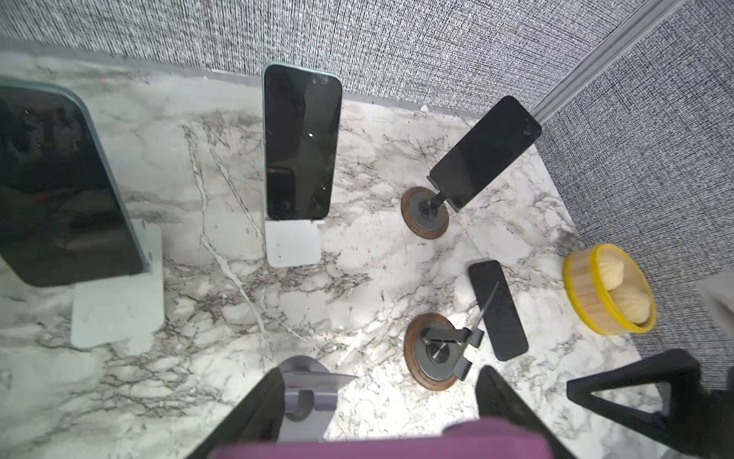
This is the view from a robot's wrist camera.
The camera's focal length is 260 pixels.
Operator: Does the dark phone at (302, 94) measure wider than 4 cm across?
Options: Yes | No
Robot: Yes
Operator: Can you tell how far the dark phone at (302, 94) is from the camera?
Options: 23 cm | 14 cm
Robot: 23 cm
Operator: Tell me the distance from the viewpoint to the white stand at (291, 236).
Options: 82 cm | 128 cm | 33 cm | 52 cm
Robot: 33 cm
